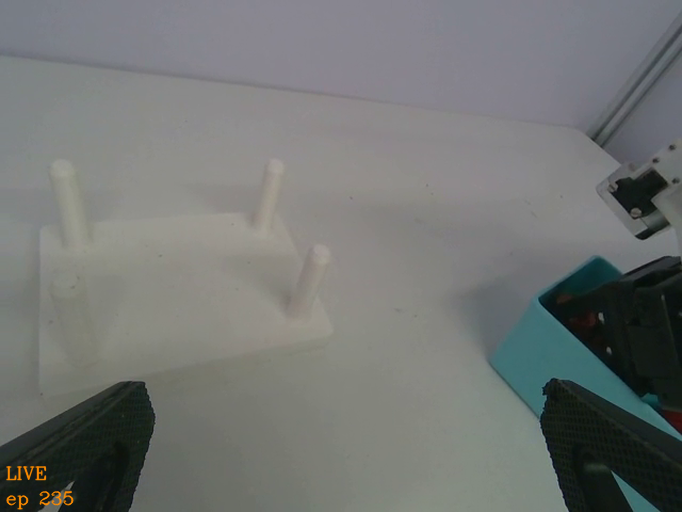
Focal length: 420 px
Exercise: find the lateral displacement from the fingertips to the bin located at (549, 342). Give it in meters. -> right 0.127 meters
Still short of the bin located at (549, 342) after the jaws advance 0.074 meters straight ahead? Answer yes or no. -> yes
